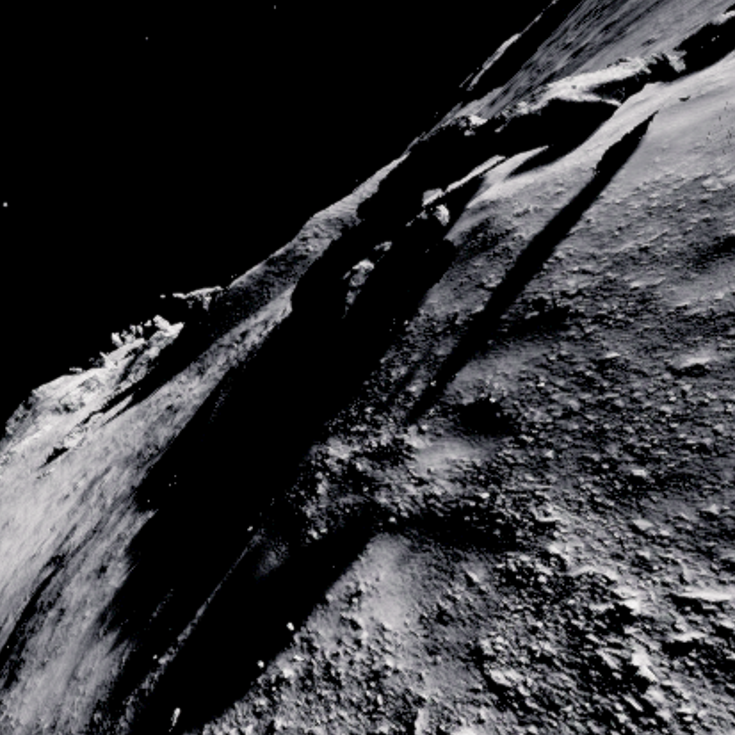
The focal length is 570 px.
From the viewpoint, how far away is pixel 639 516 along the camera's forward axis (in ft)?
11.0

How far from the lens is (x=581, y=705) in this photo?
103 inches

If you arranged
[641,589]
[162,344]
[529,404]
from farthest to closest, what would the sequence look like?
[162,344] > [529,404] > [641,589]

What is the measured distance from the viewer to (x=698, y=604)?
9.15 ft

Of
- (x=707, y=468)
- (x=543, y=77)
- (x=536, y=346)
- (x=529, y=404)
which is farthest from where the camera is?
(x=543, y=77)

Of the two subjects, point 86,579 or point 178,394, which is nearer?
point 86,579

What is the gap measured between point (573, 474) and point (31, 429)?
2277 inches

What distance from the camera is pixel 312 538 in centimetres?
467

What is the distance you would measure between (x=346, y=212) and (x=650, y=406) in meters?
35.1

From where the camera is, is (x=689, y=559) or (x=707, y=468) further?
(x=707, y=468)

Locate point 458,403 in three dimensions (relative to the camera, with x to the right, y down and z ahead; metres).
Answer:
(0.76, 0.35, 5.19)

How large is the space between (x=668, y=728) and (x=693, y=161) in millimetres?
4758

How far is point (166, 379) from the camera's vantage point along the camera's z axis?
3894 cm

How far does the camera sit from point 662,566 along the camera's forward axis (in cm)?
303

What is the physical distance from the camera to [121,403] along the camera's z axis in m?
42.8

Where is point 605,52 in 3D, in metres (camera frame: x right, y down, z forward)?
(4.75, -6.34, 13.67)

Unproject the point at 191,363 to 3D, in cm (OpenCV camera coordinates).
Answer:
(-1202, -9, 3740)

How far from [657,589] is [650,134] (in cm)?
507

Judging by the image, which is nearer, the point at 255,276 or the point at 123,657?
the point at 123,657

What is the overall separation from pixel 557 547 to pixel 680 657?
2.96 ft

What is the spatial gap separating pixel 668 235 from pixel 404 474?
109 inches

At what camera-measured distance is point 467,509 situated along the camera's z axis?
13.4 feet

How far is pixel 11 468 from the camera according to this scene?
141ft
